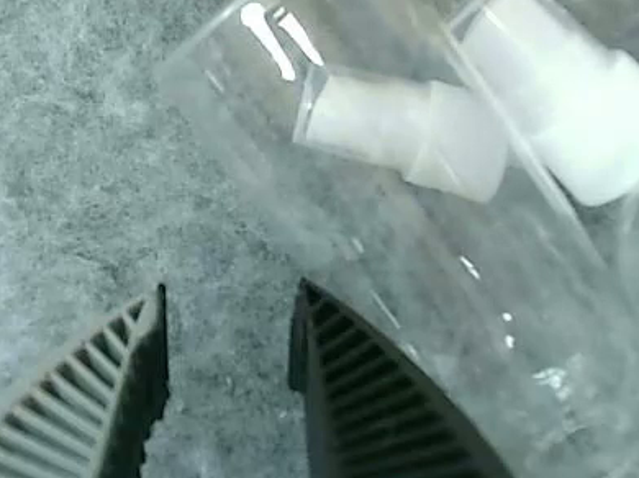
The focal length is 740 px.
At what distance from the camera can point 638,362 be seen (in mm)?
147

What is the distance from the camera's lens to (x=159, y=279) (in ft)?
0.49

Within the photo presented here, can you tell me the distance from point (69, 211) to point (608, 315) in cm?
11.0

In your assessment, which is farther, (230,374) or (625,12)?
(625,12)

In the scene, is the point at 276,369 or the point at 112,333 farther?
the point at 276,369

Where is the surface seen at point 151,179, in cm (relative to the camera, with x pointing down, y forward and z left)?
(-1.3, 15.4, 3.6)

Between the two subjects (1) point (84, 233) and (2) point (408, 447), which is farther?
(1) point (84, 233)

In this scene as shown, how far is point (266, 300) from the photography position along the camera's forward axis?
5.82 inches

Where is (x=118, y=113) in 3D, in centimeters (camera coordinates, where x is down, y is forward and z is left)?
(-2.7, 15.8, 4.4)

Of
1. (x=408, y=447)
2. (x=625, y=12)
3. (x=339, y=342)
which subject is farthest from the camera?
(x=625, y=12)

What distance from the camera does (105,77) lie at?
160 mm

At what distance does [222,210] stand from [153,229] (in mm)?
15

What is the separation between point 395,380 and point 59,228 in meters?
0.08

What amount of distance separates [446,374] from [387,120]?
5.1 cm

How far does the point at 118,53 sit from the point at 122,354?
80 millimetres

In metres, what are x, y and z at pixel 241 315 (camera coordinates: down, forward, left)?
(0.015, 0.147, 0.016)

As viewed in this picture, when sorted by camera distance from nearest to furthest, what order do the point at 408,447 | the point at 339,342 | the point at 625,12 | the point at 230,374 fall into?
the point at 408,447, the point at 339,342, the point at 230,374, the point at 625,12

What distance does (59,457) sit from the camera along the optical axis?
89 millimetres

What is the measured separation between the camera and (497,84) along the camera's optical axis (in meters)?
0.14

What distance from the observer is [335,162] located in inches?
6.10

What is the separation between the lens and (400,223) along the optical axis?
152 mm

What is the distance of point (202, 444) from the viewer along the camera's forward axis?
0.461ft
